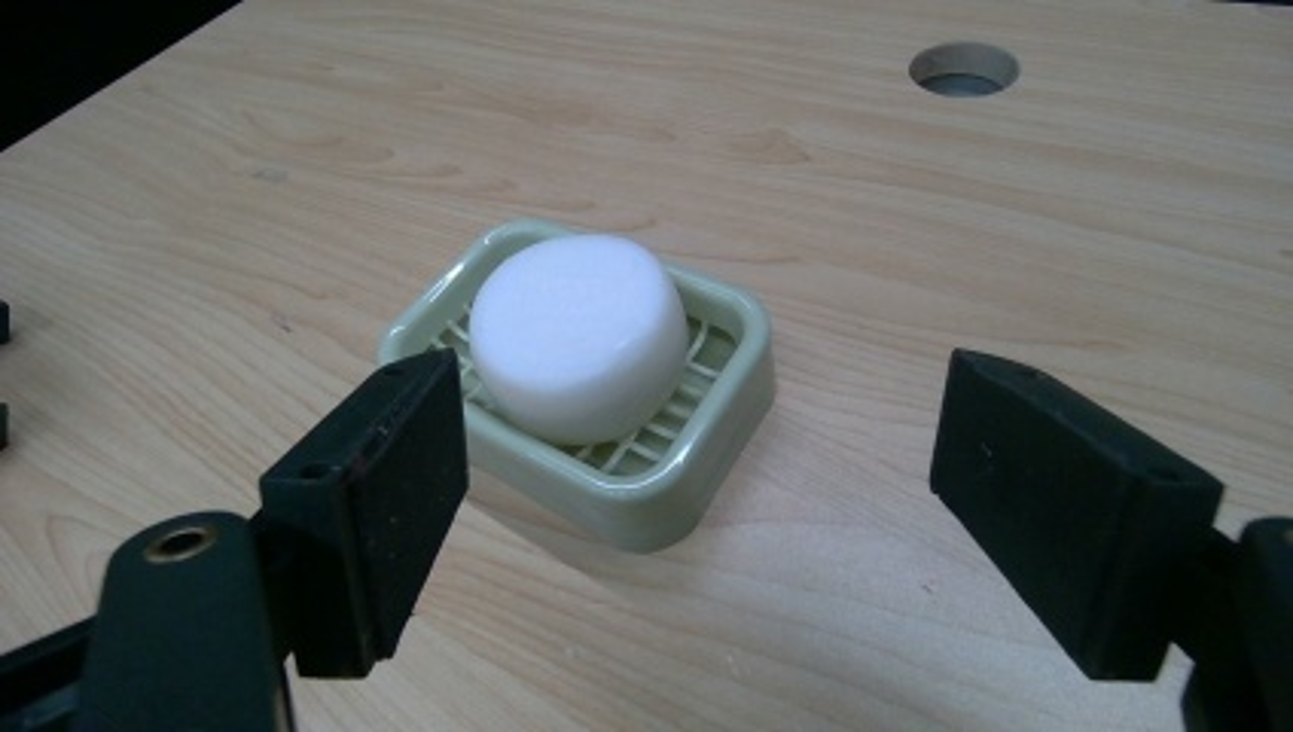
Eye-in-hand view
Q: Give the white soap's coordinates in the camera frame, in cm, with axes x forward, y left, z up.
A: 19.4, 1.9, 1.6
